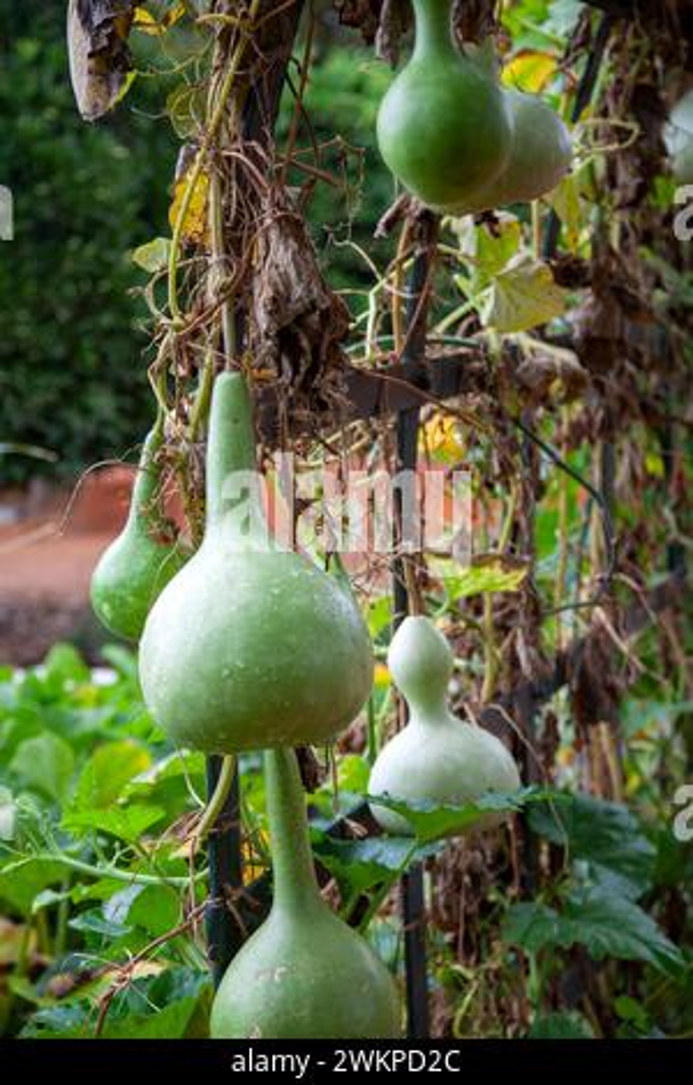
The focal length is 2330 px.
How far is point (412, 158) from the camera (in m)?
2.051
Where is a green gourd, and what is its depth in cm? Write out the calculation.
Position in the image: (252, 619)
Edges: (220, 375), (266, 744)
Span in the image = √((266 - 220)² + (744 - 375)²) = 372 px
Real span ≈ 29.9 cm
Depth = focal length × real span / span in the image = 2330 × 29.9 / 372 = 187.3 cm
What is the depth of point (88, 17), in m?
2.049
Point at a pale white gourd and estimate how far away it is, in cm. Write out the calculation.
Position in the image: (435, 735)
Edges: (414, 617), (446, 804)
Span in the image = √((446 - 414)² + (804 - 617)²) = 190 px
Real span ≈ 19.7 cm
Depth = focal length × real span / span in the image = 2330 × 19.7 / 190 = 241.6 cm
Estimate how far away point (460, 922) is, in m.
3.002
